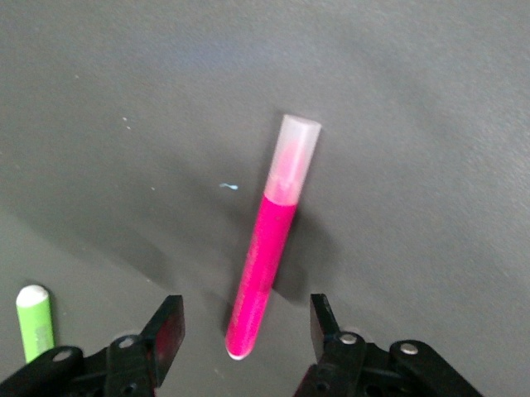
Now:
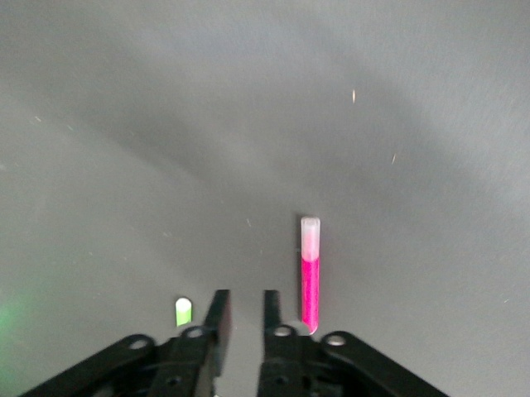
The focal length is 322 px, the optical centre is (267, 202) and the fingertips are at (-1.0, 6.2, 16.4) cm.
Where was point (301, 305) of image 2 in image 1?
[233, 301]
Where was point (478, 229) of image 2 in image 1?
out of view
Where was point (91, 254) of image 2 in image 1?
out of view
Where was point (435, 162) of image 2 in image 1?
out of view
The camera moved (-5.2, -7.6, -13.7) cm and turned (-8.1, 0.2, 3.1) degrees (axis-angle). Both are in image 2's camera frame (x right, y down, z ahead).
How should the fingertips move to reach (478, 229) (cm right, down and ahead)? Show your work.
In image 1: out of view, so can't triangulate
Estimated depth ≈ 24.4 cm
Right of the camera ≈ 16.2 cm
Down from the camera ≈ 2.1 cm
Offset = (right, down, depth) - fingertips = (16.2, 2.1, 24.4) - (-1.0, 6.2, 16.4) = (17.2, -4.1, 8.0) cm
Between the fingers? no
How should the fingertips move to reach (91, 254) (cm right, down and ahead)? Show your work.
In image 1: out of view, so can't triangulate
Estimated depth ≈ 32.4 cm
Right of the camera ≈ -17.9 cm
Down from the camera ≈ 5.3 cm
Offset = (right, down, depth) - fingertips = (-17.9, 5.3, 32.4) - (-1.0, 6.2, 16.4) = (-16.9, -0.9, 16.0) cm
Between the fingers? no
